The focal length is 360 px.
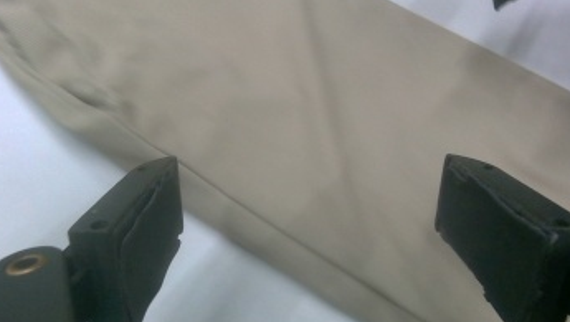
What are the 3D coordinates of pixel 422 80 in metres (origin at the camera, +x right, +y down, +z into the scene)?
(0.075, -0.045, 0.199)

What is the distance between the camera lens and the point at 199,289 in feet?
0.421

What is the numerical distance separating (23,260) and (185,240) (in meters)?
0.077

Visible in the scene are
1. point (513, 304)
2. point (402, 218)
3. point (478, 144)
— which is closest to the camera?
point (513, 304)

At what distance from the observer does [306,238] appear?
14.3 cm

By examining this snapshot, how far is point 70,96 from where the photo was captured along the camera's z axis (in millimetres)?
164

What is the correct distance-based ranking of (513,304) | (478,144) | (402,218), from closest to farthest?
(513,304) → (402,218) → (478,144)

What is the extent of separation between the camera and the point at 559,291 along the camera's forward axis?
0.214 feet

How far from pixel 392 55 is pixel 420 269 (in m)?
0.122

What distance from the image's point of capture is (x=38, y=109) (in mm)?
159

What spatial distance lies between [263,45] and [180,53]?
45mm

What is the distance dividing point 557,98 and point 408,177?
115 millimetres

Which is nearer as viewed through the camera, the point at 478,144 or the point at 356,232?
the point at 356,232

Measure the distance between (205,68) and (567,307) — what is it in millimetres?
166

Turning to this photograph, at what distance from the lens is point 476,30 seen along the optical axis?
0.233 m

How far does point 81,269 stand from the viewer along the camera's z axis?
63 mm

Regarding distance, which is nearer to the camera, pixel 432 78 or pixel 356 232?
pixel 356 232

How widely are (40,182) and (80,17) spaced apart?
10.1 centimetres

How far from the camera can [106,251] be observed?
63 mm

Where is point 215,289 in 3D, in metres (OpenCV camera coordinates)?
(-0.025, 0.046, 0.129)

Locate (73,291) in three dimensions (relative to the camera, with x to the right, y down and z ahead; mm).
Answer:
(-36, 22, 59)

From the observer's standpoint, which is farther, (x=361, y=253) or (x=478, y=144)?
(x=478, y=144)

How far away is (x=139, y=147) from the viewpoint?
15.5 cm
